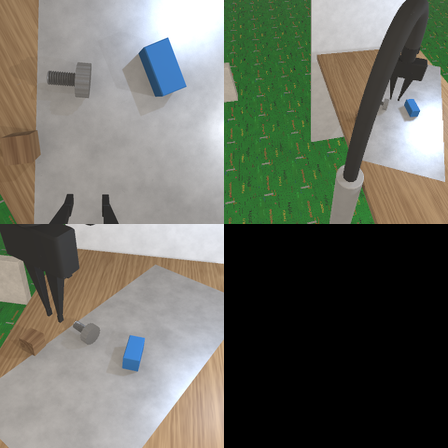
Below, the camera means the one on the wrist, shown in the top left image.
depth of the block at pixel 20,148 - 10 in
depth of the bolt at pixel 70,78 - 10 in
depth of the surface at 49,201 - 12 in
depth of the surface at 47,80 - 10 in
